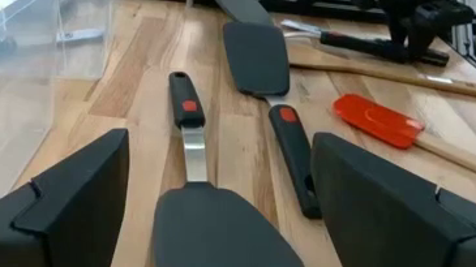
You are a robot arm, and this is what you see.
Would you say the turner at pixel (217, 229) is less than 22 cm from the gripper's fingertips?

Yes

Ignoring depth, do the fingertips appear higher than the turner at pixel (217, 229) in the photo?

Yes

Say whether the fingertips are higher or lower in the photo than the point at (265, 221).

Higher

